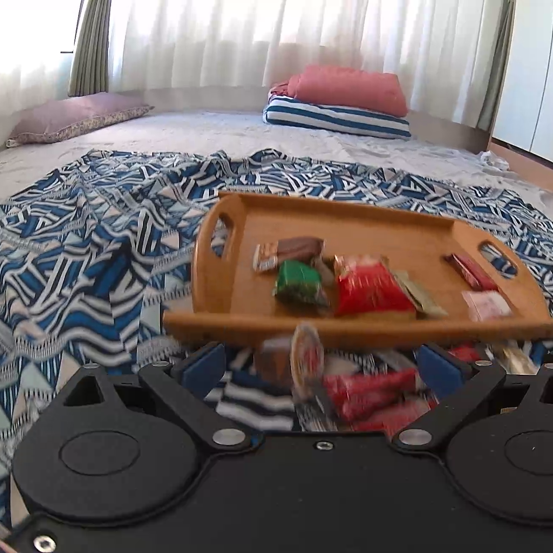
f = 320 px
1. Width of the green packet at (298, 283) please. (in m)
0.035 m
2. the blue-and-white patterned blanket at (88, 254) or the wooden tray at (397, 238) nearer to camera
the blue-and-white patterned blanket
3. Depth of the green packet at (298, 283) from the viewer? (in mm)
240 mm
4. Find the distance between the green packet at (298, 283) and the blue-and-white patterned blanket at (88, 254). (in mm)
234 mm
